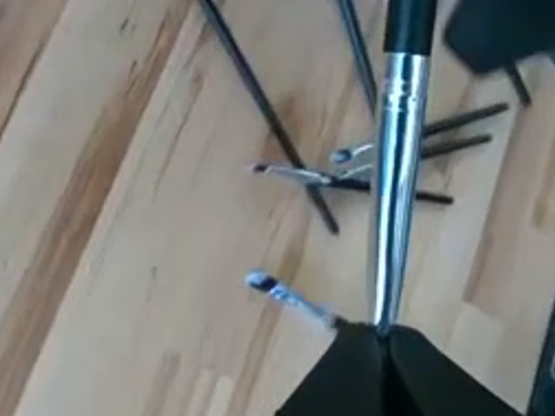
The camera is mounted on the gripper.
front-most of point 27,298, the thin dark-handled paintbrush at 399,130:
the thin dark-handled paintbrush at 399,130
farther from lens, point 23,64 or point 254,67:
point 254,67
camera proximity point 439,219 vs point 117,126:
point 117,126
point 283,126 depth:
32.8cm
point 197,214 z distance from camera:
30.3cm
